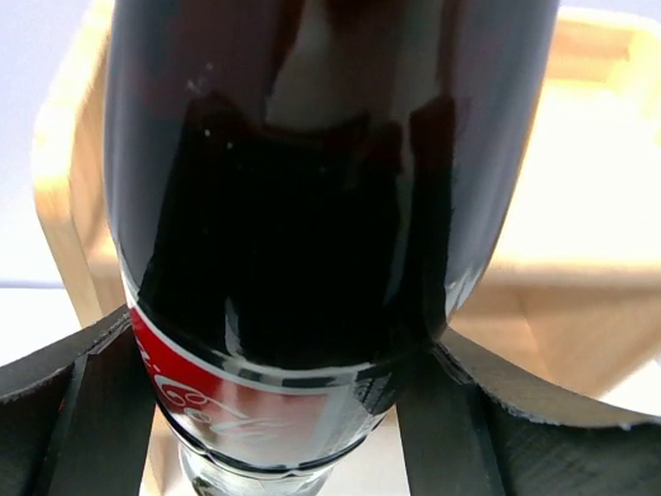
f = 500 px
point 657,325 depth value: 36.8 cm
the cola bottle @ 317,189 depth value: 5.3 cm
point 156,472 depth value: 50.8 cm
